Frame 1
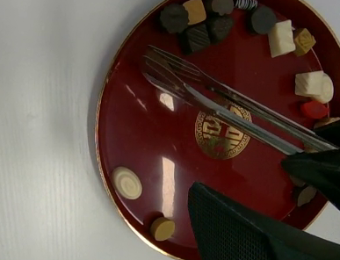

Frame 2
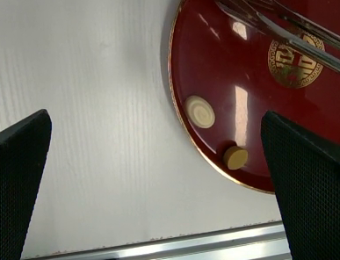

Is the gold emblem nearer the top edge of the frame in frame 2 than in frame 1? yes
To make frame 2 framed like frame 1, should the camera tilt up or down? up
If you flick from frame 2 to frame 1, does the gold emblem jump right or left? left
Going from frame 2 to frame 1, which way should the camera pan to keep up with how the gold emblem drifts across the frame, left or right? left
